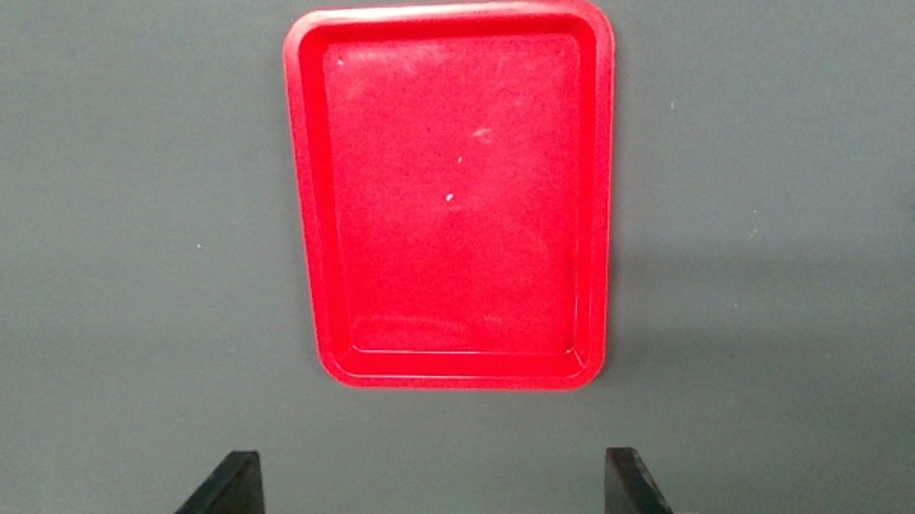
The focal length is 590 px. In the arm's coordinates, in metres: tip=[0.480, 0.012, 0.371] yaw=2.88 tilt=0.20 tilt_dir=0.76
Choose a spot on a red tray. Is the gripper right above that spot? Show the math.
Red tray: pixel (453, 123)
Going straight down, the gripper lands at: (504, 226)
Offset right in the picture ≈ -0.042 m
Offset up in the picture ≈ 0.090 m
Picture right, in the arm's axes = (cos(yaw), sin(yaw)) = (cos(2.88), sin(2.88)) = (-0.966, 0.259)
Picture up, in the arm's axes = (-sin(yaw), cos(yaw)) = (-0.259, -0.966)
Move = offset right × picture right + offset up × picture up = -0.042 × (-0.966, 0.259) + 0.090 × (-0.259, -0.966) = (0.017, -0.098) m
Goal = tip + move = (0.480, 0.012) + (0.017, -0.098) = (0.497, -0.086) m
Length of the move = √(0.017² + (-0.098)²) = 0.099 m
Lined up (within 0.02 m)? 0.099 ≥ 0.02, so no
